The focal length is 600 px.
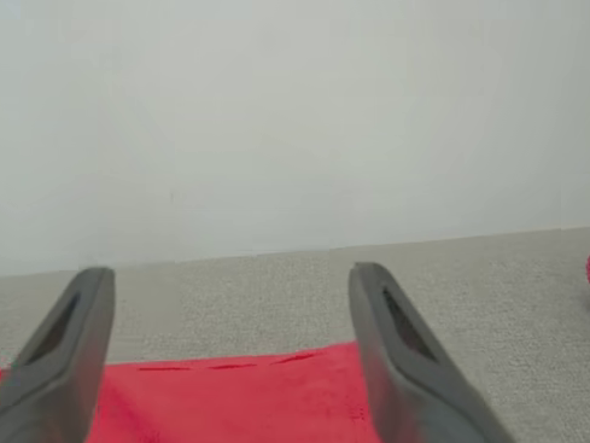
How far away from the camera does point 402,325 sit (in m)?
0.096

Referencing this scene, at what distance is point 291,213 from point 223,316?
11.62 inches

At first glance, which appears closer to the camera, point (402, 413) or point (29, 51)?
point (402, 413)

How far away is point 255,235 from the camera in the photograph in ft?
2.233

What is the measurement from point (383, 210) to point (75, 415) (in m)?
0.598

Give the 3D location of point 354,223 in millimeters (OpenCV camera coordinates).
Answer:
(65, 3, 672)

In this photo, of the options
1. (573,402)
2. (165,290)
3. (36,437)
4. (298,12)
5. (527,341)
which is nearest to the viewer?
(36,437)

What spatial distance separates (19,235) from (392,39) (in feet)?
1.564

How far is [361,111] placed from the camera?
632 millimetres

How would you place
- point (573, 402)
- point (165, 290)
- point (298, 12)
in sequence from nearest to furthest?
1. point (573, 402)
2. point (165, 290)
3. point (298, 12)

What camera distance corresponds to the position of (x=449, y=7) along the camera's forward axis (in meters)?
0.597

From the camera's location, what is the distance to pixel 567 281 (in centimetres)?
39.8

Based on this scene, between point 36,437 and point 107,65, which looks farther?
point 107,65

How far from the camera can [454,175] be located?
0.650m

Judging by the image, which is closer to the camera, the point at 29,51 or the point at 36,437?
the point at 36,437

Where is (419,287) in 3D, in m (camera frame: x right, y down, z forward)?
(0.084, 0.045, 0.406)

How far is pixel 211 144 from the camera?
0.647 meters

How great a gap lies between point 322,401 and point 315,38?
419mm

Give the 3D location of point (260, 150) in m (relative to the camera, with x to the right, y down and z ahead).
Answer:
(-0.039, -0.077, 0.647)

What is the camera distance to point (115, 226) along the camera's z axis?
681 mm

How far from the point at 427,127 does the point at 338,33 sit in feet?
0.437

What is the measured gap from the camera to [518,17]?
59.8 cm

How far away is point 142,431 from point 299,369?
8.9cm
